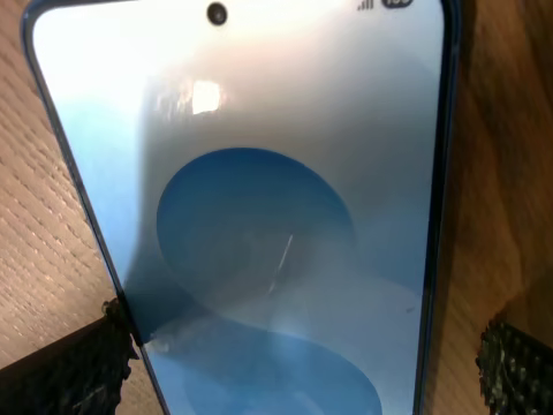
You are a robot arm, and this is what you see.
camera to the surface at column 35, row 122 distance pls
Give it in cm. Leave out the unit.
8.6
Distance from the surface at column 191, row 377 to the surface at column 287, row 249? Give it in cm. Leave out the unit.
5.6
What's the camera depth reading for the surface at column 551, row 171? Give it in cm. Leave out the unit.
7.0
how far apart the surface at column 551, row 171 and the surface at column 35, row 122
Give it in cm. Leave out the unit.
11.0
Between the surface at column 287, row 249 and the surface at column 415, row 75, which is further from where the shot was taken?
surface at column 287, row 249
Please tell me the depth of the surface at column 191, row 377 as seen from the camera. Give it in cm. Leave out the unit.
11.2
